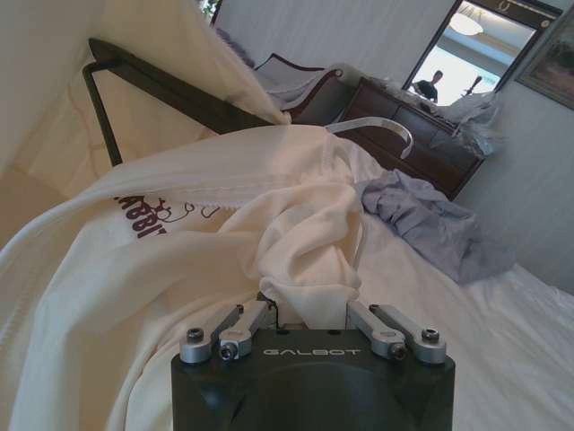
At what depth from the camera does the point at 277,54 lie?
3616 millimetres

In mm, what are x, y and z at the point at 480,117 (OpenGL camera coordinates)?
(1385, 706, -2446)

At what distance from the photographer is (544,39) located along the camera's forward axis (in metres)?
2.521

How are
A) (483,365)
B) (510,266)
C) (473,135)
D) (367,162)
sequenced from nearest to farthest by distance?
(483,365), (510,266), (367,162), (473,135)

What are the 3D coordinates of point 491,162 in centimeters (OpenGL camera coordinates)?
(169.6, 44.6, -282.9)

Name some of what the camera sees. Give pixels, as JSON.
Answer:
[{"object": "cream clothes", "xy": [178, 268]}, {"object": "clothes hanger", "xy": [170, 91]}]

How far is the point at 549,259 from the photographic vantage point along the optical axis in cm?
274.8

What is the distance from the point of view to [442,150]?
2597mm

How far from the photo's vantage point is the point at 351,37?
10.543 feet

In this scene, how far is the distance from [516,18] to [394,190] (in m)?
2.506

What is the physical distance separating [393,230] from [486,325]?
0.308 meters

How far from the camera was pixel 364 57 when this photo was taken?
3180mm

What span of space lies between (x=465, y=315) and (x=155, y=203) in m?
0.723

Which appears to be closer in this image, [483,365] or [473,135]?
[483,365]

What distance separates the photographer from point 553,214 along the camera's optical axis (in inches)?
105.71

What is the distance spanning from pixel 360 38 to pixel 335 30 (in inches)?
10.54

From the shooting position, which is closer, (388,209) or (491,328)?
(491,328)

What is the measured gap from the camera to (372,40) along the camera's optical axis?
122.74 inches
